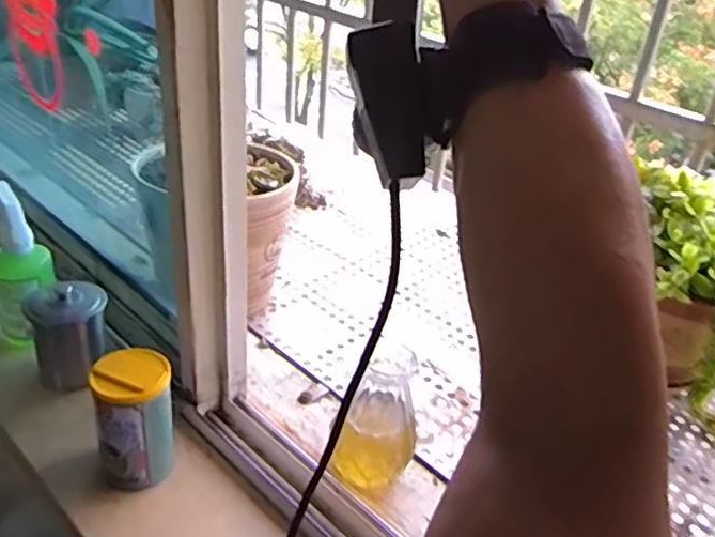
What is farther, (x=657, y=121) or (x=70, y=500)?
(x=657, y=121)

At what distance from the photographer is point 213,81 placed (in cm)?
53.7

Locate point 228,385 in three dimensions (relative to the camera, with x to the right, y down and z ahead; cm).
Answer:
(-13.8, 12.5, 70.8)

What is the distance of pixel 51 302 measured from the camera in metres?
0.684

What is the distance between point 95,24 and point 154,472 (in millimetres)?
1295

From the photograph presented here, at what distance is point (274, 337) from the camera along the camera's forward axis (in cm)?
91.0

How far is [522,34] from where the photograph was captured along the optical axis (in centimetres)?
25.6

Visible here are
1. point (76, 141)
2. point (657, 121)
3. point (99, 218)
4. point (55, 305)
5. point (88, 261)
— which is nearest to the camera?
point (55, 305)

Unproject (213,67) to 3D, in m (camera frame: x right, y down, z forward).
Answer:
(-0.116, -0.161, 0.533)

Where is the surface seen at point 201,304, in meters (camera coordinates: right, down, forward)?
(-0.150, 0.034, 0.637)

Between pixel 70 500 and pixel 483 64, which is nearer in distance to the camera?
pixel 483 64

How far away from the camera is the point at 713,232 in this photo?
758mm

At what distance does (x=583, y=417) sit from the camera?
0.209m

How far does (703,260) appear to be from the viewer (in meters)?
0.741

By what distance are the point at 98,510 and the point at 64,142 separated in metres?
1.009

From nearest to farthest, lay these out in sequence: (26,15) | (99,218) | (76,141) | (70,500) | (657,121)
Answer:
(70,500) → (26,15) → (657,121) → (99,218) → (76,141)

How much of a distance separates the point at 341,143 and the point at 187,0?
1106mm

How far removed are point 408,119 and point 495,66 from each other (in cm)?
4.4

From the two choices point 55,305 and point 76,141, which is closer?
point 55,305

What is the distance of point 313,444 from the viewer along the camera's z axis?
741 mm

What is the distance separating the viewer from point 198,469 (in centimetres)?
63.4

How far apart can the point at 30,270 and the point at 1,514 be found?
1.287m

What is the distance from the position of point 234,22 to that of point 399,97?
28.8 cm
